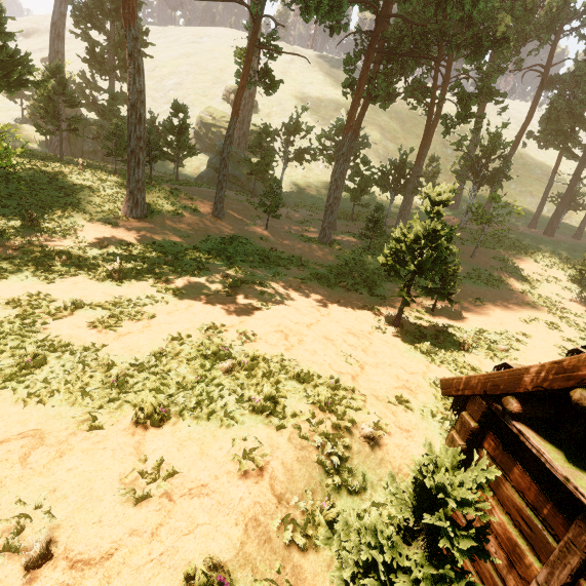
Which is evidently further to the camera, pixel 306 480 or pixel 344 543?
pixel 306 480

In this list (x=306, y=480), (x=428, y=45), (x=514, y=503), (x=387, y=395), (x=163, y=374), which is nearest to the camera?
(x=514, y=503)

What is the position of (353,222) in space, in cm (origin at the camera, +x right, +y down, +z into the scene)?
(611, -708, 3309)

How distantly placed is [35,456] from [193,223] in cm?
1683

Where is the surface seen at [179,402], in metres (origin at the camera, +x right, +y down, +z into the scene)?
(-2.39, 2.32, 6.91)

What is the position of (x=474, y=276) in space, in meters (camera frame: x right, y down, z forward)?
(13.62, -1.20, 24.37)

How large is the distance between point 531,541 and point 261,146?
3039 centimetres

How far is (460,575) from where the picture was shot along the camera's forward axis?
3307 mm

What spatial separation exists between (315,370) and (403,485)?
5.01 meters

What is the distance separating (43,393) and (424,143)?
29.3 m

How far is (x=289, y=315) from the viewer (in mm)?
12425

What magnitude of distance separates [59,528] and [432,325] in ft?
49.3

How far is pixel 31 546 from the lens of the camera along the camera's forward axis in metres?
4.33

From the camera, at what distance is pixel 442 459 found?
3.55 m

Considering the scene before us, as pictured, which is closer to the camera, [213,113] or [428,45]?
[428,45]

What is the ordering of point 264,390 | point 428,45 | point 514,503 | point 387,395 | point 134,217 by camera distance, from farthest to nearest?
1. point 428,45
2. point 134,217
3. point 387,395
4. point 264,390
5. point 514,503

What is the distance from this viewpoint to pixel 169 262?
615 inches

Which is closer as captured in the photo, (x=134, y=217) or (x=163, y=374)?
(x=163, y=374)

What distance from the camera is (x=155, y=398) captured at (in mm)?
6998

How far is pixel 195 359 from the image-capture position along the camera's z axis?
8.49 meters

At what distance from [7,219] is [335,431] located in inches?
691

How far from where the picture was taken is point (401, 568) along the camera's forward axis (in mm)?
3593

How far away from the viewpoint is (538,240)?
33.0 meters
